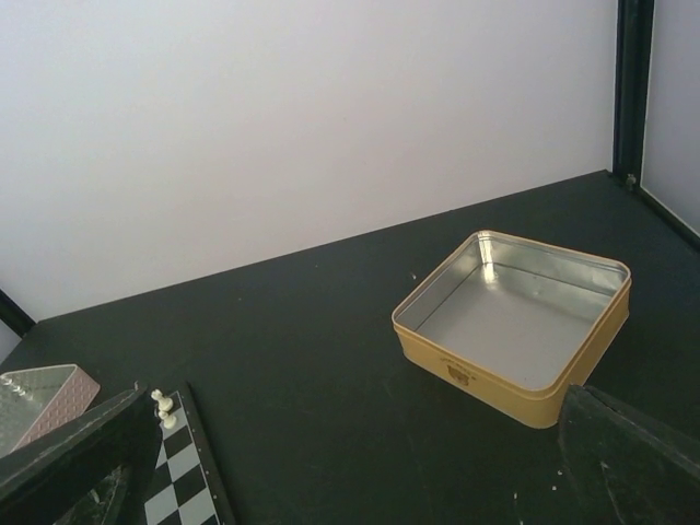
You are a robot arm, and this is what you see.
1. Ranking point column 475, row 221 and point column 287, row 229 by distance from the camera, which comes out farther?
Point column 287, row 229
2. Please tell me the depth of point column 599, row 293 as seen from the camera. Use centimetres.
44.9 cm
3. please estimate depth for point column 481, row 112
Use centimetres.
63.4 cm
